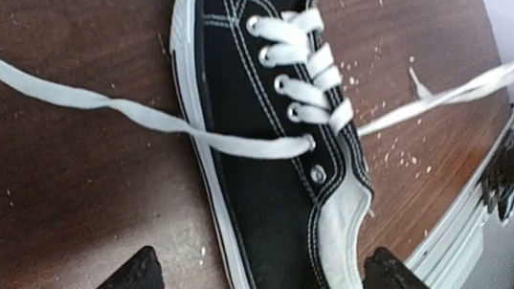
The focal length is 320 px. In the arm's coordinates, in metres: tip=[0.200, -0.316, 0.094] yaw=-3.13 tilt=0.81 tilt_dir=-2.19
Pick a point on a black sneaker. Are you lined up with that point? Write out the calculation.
Black sneaker: at (257, 75)
Spot straight below the gripper: (179, 221)
Error right in the picture ~ 0.024 m
Error up in the picture ~ 0.077 m
Picture right, in the arm's axes = (cos(yaw), sin(yaw)) = (cos(-3.13), sin(-3.13)) = (-1.000, -0.012)
Picture up, in the arm's axes = (-sin(yaw), cos(yaw)) = (0.012, -1.000)
Move = error right * picture right + error up * picture up = 0.024 * (-1.000, -0.012) + 0.077 * (0.012, -1.000) = (-0.023, -0.077) m
New position = tip + move = (0.200, -0.316) + (-0.023, -0.077) = (0.177, -0.393) m
Length of the move = sqrt((-0.023)**2 + (-0.077)**2) = 0.080 m
Lined up (within 0.02 m)? 0.080 >= 0.02, so no
